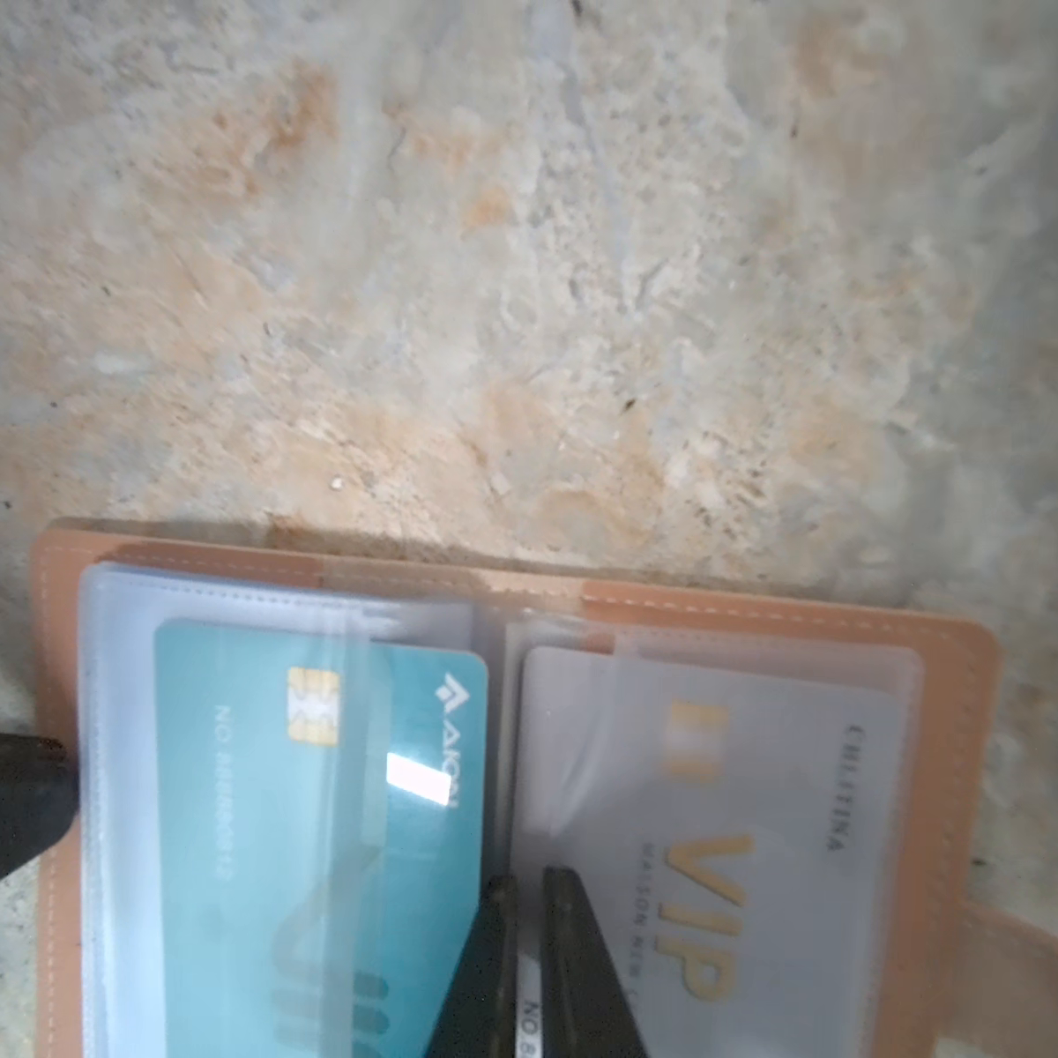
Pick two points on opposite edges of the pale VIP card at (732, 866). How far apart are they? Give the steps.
Real span ≈ 6.0 cm
Opposite edges: (513, 842), (887, 884)
Apparent span = √((887 - 513)² + (884 - 842)²) = 376 px
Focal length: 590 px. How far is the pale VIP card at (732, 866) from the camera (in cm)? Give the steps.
Depth = focal length × real span / apparent span = 590 × 6.0 / 376 = 9.4 cm
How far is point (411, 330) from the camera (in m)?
0.099
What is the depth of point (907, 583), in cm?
9.0
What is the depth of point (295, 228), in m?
0.100
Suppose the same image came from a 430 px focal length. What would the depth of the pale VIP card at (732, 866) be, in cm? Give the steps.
Depth = focal length × real span / apparent span = 430 × 6.0 / 376 = 6.9 cm
